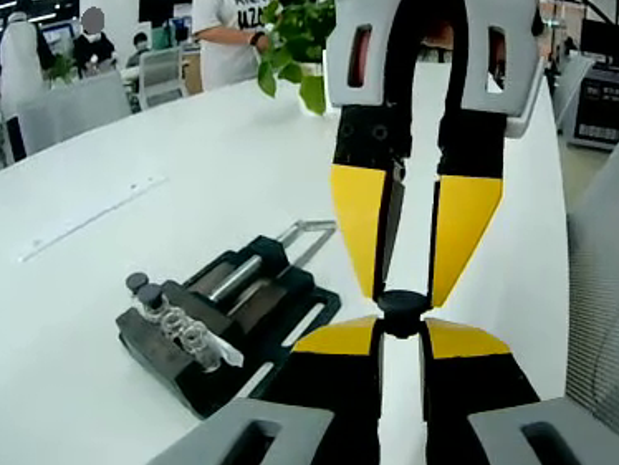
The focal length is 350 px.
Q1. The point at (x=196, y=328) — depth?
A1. Somewhere near 21.6 cm.

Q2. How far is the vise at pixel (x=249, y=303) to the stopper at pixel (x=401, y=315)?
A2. About 16.8 cm apart.

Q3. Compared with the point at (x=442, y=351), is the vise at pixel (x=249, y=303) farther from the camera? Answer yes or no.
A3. yes

